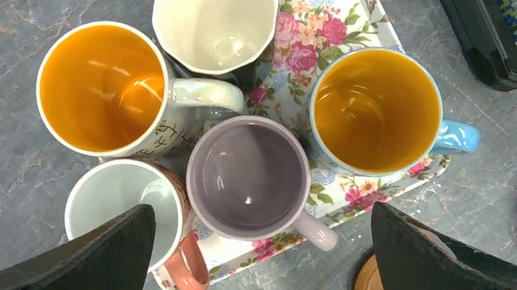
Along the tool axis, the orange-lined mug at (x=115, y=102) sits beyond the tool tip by 18.0 centimetres.
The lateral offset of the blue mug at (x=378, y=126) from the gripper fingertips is 10.8 centimetres to the right.
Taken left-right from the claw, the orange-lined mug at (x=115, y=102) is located 13.4 centimetres to the left.
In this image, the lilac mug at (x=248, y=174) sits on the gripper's left.
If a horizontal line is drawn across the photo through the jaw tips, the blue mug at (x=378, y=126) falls above it.
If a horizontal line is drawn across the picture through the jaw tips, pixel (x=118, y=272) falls below it.
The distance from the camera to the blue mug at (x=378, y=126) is 35.0 centimetres.
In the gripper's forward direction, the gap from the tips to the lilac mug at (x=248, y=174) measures 13.4 centimetres.
